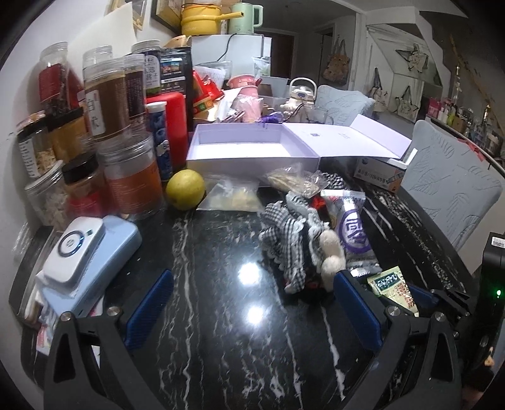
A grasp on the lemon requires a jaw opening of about 0.052m.
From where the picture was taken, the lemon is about 0.244m away.
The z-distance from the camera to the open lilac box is 0.447m.
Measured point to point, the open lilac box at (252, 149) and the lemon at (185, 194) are 0.255m apart.
